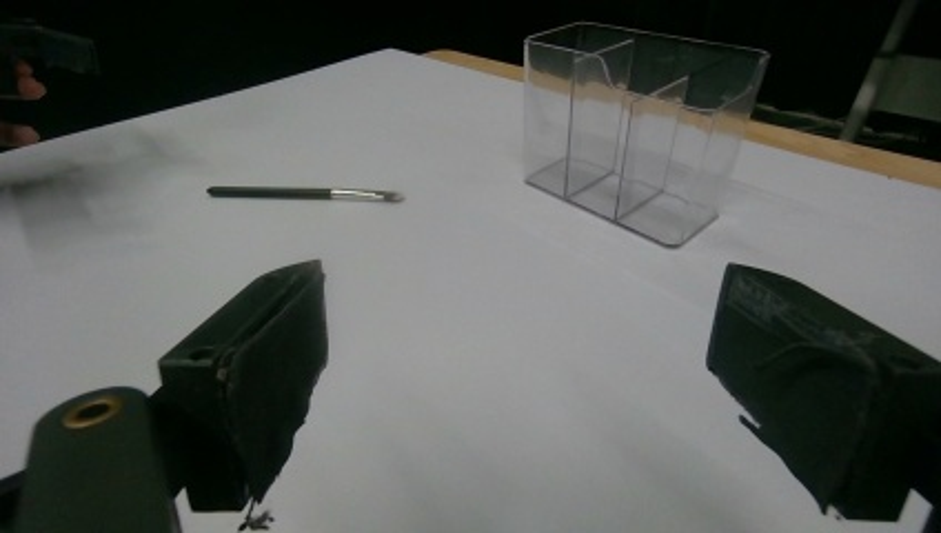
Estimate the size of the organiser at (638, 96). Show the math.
Physical size ≈ 13.4 cm
Edges: (523, 117), (738, 151)
Apparent size = √((738 - 523)² + (151 - 117)²) = 218 px
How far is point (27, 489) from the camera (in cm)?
5.1
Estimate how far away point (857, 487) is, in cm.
6.3
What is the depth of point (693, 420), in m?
0.199
